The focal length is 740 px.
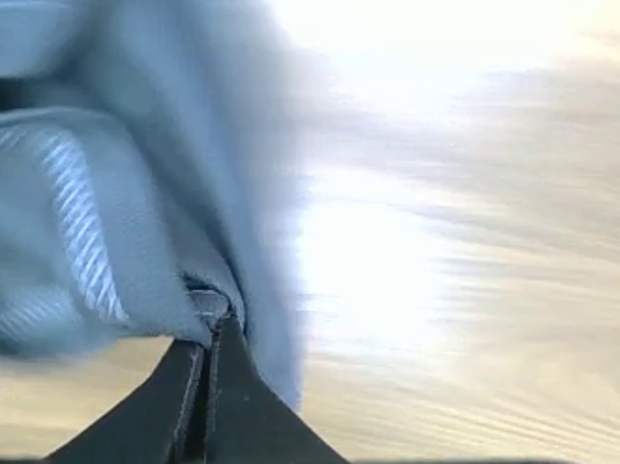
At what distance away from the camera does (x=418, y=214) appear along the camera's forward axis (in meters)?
0.22

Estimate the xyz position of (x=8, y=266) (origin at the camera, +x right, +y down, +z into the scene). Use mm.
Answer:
(-77, 9, 181)

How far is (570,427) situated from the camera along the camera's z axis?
24.9cm

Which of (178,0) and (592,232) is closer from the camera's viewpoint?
(178,0)

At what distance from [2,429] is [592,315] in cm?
18.5

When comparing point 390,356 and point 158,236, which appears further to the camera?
point 390,356

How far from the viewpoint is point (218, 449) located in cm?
8.2

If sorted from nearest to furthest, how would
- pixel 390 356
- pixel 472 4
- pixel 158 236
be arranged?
pixel 158 236 < pixel 472 4 < pixel 390 356

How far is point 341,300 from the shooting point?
0.22 meters

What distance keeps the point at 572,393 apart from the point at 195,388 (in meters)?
0.17

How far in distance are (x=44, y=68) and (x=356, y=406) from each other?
0.14 meters

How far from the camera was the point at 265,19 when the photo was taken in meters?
0.19

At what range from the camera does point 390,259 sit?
0.22 metres

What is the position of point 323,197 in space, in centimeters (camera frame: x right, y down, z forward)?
(0.3, -1.0, 20.9)

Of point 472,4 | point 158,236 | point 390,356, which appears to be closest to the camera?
point 158,236

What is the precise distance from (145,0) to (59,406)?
11.9 cm

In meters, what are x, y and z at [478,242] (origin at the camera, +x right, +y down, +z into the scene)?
(0.049, 0.003, 0.223)

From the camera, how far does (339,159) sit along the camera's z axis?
8.14 inches

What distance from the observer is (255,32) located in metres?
0.19

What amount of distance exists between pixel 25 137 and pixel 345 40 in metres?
0.09

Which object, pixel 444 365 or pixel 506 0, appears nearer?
pixel 506 0

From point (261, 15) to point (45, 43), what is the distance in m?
0.06

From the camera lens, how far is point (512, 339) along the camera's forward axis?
0.770ft
